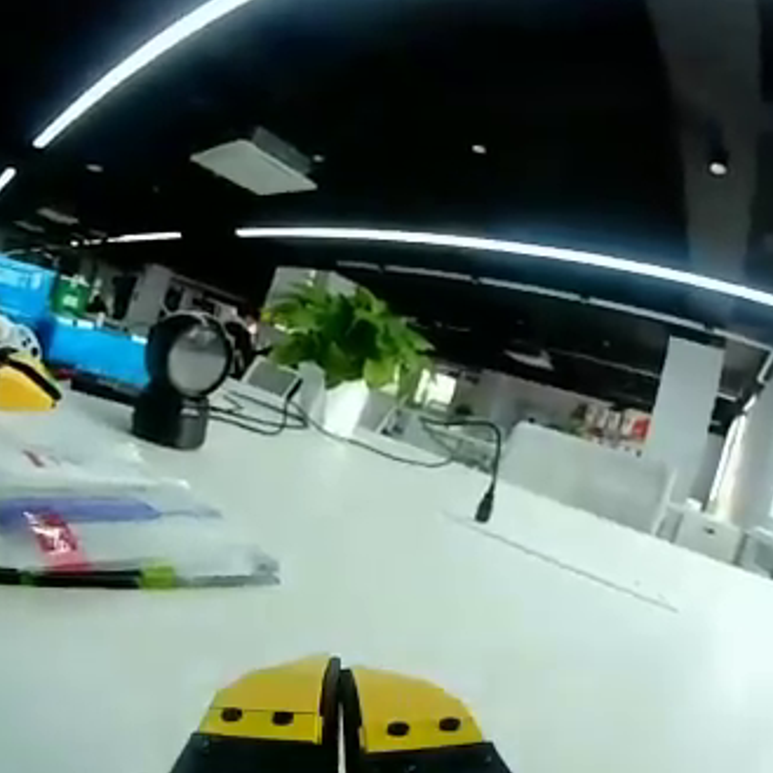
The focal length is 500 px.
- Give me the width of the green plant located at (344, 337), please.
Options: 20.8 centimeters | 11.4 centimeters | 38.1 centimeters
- 20.8 centimeters
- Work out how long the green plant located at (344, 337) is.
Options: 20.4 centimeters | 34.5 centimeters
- 34.5 centimeters
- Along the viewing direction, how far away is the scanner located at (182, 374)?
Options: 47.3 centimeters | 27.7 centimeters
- 47.3 centimeters
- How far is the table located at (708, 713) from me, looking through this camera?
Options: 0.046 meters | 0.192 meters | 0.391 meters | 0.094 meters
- 0.192 meters
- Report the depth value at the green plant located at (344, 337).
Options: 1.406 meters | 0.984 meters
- 0.984 meters
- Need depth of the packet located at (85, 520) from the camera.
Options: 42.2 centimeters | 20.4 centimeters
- 20.4 centimeters
